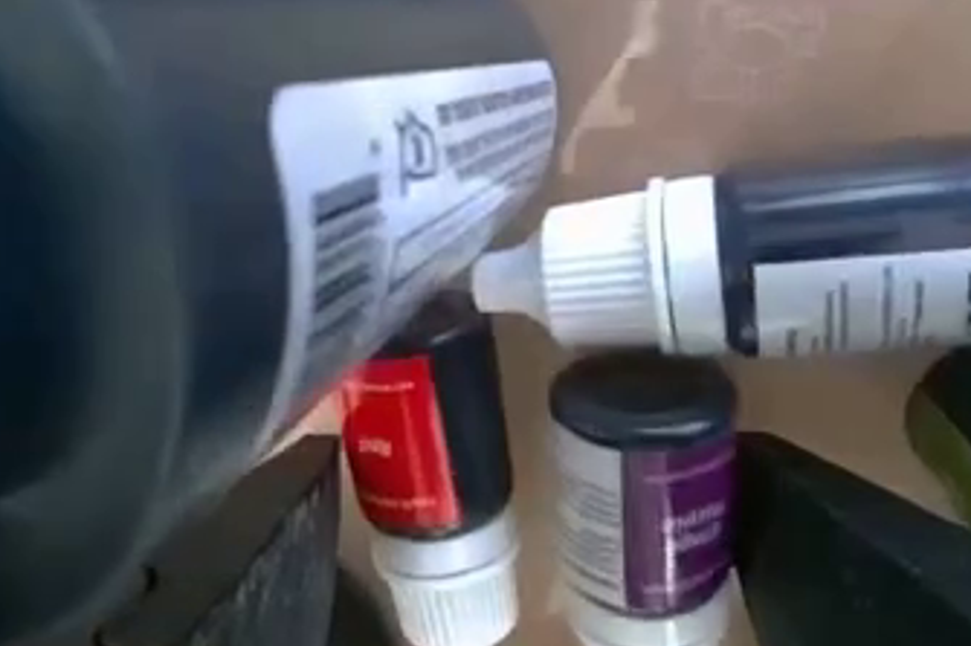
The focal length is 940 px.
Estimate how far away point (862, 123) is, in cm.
9.9
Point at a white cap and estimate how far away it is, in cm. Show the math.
Position in the image: (447, 575)
Edges: (397, 618), (517, 594)
Size in pixels = √((517 − 397)² + (618 − 594)²) = 122 px
Real size ≈ 1.4 cm
Depth = focal length × real size / size in pixels = 940 × 1.4 / 122 = 10.8 cm
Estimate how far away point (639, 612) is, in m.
0.10
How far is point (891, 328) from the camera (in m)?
0.08
